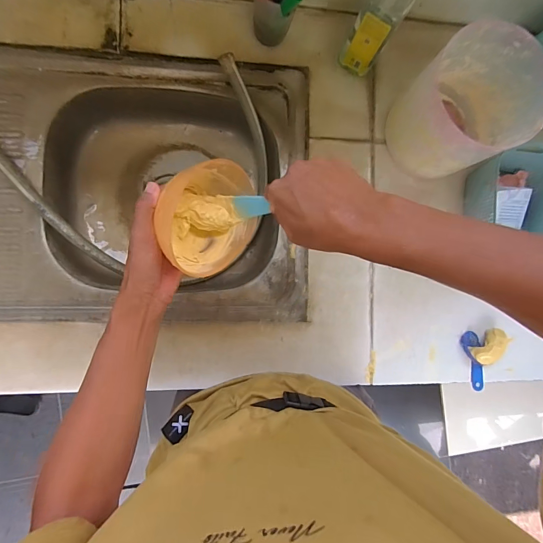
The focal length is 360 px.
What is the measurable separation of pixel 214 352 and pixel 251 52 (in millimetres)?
476

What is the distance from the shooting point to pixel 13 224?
0.511 m

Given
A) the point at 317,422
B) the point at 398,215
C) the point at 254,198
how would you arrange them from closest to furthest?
the point at 398,215
the point at 317,422
the point at 254,198

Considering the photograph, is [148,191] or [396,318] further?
[396,318]

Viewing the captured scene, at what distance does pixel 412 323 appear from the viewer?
1.933 ft

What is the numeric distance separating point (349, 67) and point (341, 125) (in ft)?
0.280

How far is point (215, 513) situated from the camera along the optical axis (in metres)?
0.242

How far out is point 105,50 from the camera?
0.534m

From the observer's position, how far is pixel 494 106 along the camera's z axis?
560 millimetres

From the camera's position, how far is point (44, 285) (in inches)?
20.14

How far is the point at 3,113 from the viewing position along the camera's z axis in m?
0.514

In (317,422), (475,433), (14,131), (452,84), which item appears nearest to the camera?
(317,422)

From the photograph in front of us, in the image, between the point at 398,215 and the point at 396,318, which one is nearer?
the point at 398,215

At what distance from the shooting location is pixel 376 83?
0.601 m

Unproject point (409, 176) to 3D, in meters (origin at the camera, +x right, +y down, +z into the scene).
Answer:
(0.228, -0.155, 0.606)

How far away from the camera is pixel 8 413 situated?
1.207 meters

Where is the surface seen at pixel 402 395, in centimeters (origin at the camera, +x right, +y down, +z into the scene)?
(51.1, 48.7, 139.4)

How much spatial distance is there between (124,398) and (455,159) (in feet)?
1.679

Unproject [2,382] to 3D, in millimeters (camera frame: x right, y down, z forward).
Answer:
(-384, 159, 494)

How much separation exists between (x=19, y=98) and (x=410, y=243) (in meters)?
0.574

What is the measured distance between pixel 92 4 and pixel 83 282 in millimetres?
406

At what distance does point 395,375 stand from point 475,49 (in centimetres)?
48.3

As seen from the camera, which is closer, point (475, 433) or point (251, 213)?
point (251, 213)
